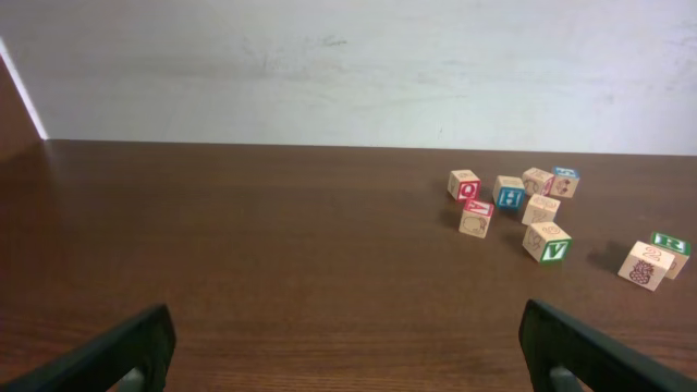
**In this picture, the green-bordered cube at pixel (548, 241) is left of the gripper or right?**
Right.

**What's the along-axis gap between the gripper tips and the green-bordered cube at pixel (548, 241) (cm)? Write numbers in words.**
Twenty-three centimetres.

